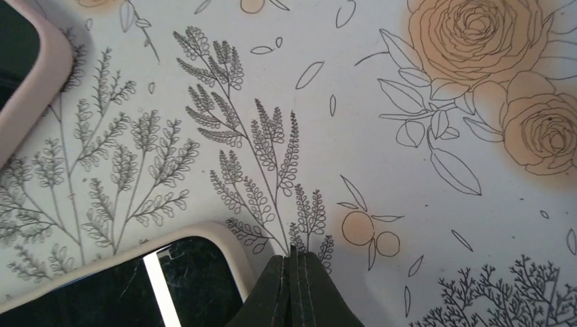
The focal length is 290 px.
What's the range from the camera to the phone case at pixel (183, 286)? 9 centimetres
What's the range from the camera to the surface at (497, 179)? 9 centimetres
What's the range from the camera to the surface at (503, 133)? 9 centimetres
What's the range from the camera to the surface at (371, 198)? 10 centimetres
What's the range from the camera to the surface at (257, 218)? 10 centimetres
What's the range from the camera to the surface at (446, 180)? 10 centimetres
